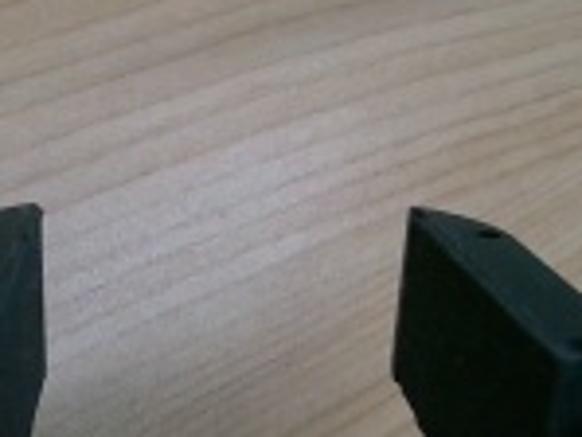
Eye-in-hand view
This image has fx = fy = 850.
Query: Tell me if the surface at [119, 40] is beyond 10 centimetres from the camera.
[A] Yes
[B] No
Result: A
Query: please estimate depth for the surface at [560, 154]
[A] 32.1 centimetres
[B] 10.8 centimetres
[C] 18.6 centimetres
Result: C
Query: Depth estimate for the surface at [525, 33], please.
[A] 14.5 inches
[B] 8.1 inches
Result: B
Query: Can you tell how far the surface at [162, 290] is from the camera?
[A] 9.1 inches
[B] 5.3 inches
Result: B
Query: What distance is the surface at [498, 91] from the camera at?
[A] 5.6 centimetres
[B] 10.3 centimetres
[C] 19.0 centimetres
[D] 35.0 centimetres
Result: C
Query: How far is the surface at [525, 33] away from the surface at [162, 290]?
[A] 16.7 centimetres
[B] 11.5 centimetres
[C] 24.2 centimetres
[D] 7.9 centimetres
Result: B
